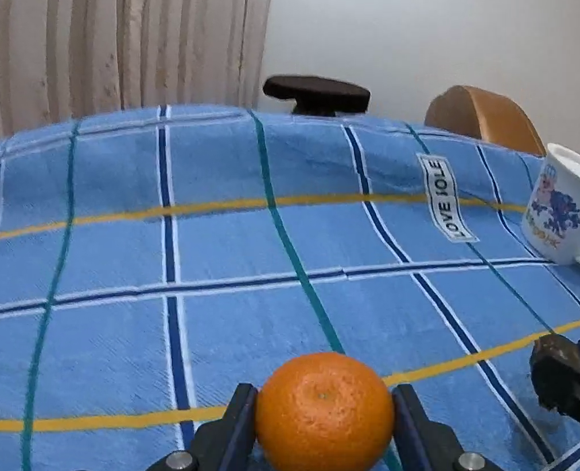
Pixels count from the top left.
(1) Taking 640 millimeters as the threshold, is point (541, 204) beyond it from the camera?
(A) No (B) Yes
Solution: (A)
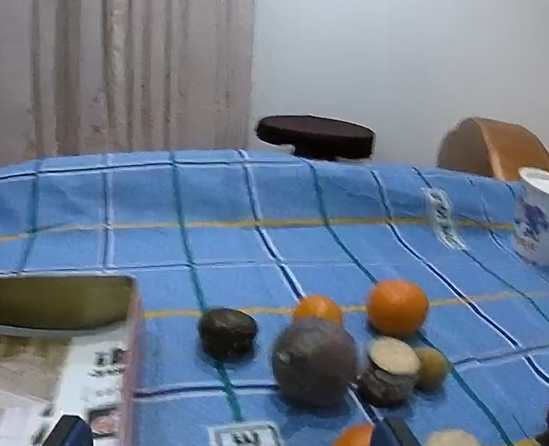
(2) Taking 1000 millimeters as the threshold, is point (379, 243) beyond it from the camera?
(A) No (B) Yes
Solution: (A)
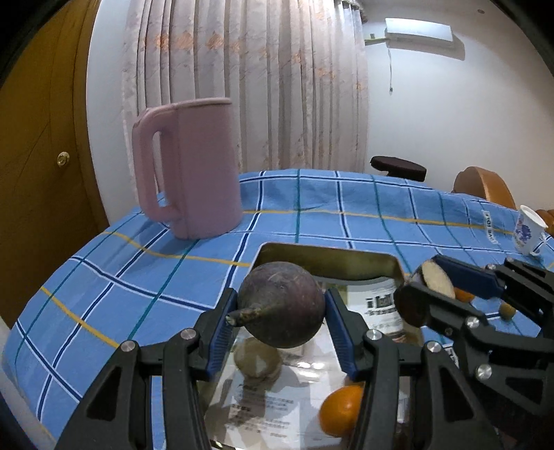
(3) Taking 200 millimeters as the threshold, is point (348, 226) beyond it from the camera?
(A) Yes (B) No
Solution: (A)
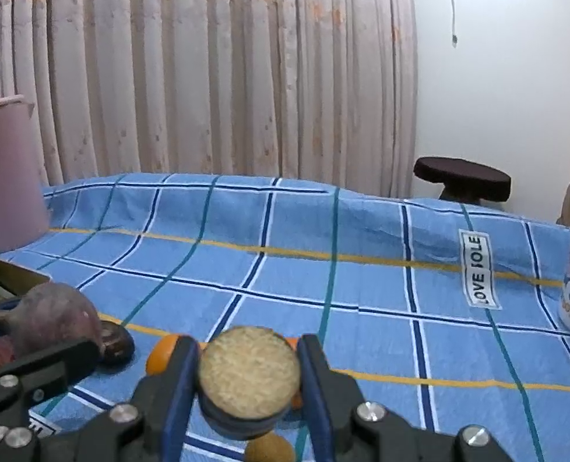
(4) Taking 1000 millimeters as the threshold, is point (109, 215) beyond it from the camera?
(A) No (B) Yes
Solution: (A)
